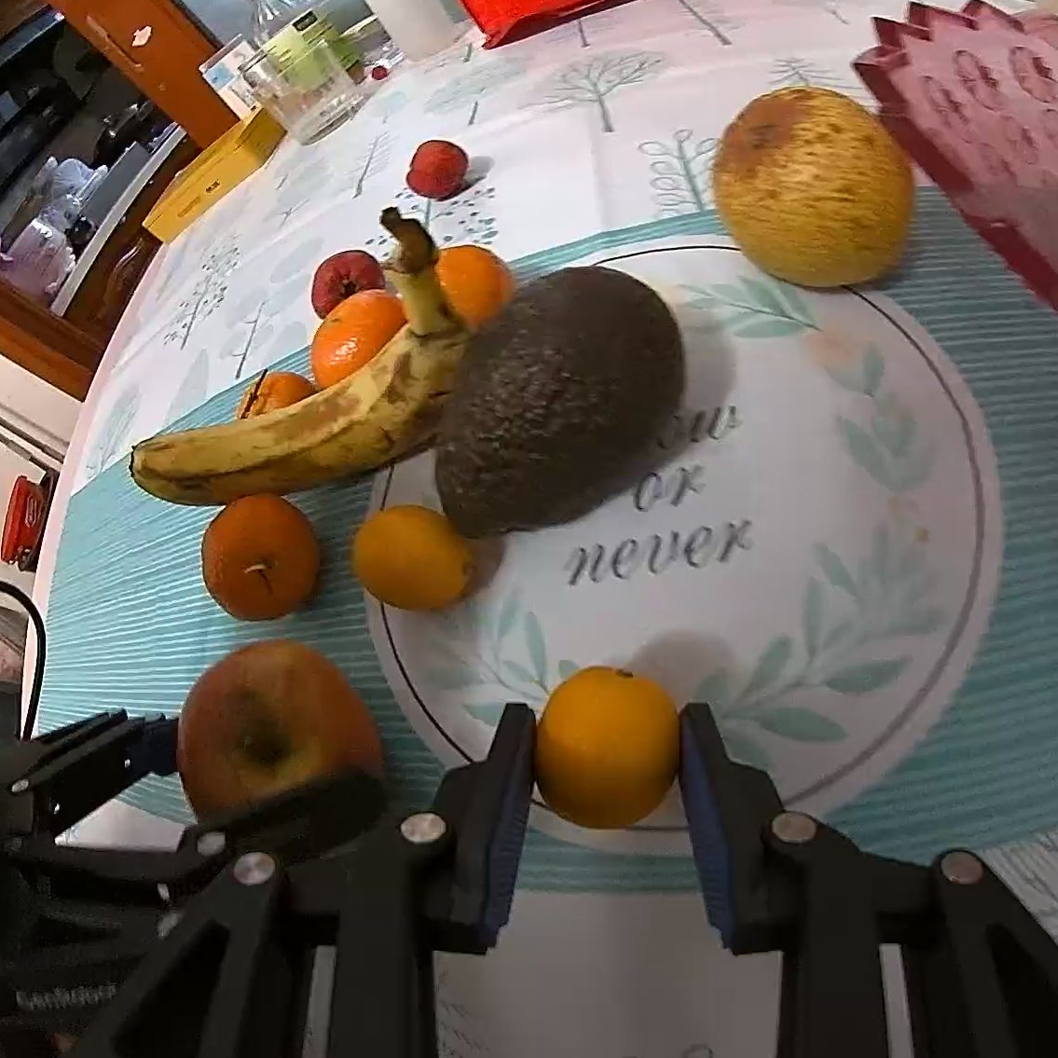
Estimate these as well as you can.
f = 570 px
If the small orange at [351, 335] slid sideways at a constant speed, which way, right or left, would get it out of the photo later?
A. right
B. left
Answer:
A.
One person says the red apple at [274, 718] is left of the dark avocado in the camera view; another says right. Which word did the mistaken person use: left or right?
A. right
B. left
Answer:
A.
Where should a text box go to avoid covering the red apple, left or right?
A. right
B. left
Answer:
A.
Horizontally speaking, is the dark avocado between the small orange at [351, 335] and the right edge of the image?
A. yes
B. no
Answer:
A.
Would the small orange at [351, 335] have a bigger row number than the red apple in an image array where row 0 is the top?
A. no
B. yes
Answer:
A.
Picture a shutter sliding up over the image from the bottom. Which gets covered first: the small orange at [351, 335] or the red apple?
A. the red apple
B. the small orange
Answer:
A.
